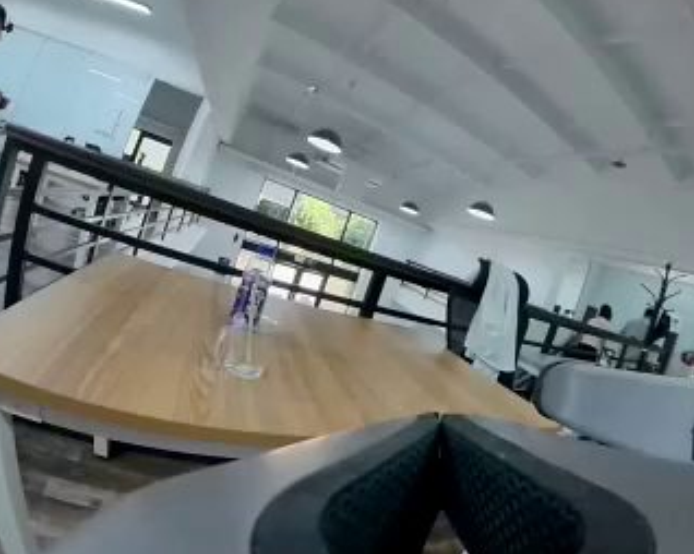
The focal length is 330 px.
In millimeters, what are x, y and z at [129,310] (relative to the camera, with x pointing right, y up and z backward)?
(-477, -75, -699)

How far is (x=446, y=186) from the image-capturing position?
6.402 meters

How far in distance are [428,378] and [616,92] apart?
3831 mm

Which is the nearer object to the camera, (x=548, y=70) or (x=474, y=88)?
(x=548, y=70)

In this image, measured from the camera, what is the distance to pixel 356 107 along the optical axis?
5573 millimetres

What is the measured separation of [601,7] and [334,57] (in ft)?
12.049

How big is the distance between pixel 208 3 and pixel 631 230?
19.956 feet

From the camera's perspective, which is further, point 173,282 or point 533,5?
point 533,5

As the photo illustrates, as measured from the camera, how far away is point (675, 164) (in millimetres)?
2967

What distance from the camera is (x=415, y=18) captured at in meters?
3.064

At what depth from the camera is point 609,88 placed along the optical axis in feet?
8.434

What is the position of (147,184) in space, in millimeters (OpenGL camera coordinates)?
(-722, 315, -1127)

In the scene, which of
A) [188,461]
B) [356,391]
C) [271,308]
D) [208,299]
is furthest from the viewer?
[271,308]

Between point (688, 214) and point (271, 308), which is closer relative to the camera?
point (271, 308)

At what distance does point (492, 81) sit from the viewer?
361.2 centimetres

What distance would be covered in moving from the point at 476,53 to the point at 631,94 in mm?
1903

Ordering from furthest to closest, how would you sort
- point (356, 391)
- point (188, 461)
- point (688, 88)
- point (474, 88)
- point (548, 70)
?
point (474, 88)
point (548, 70)
point (688, 88)
point (356, 391)
point (188, 461)

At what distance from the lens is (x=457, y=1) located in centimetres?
261.7

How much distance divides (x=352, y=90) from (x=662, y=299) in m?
5.358

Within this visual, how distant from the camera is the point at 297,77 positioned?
529.5cm

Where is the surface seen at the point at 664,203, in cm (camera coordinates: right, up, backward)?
(489.1, 114.5, -355.7)

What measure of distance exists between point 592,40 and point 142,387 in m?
3.934

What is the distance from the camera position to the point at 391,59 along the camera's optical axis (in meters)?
4.088
